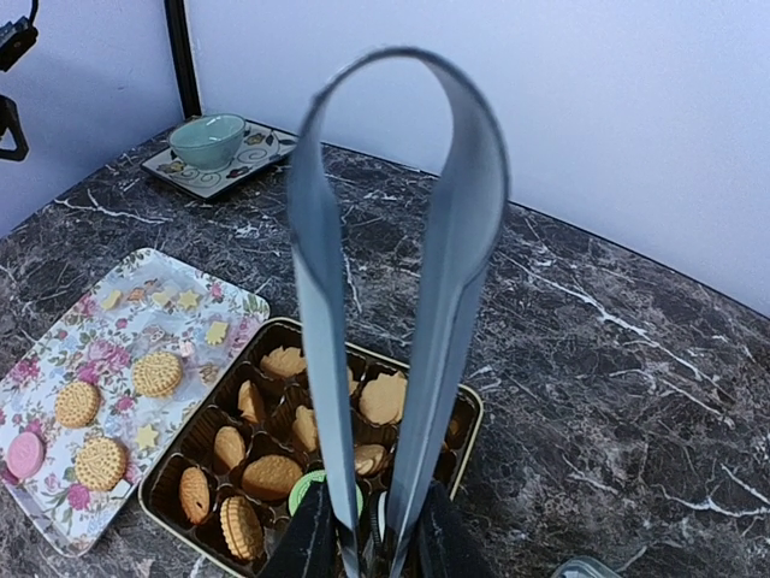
Should the gripper move to the right or to the left in order to line up with the gold tin located at (266, 438)?
Left
in this photo, which way does the golden cookie located at (78, 400) have to slide to end up at the gold tin located at (266, 438): right or left?
Right
Assuming the pale biscuit located at (100, 463) does not move, does the gripper need to slide leftward to line up with it?
Yep
Would the fingertips overshoot the golden cookie located at (78, 400) if the gripper advanced 0.08 meters?
Nope
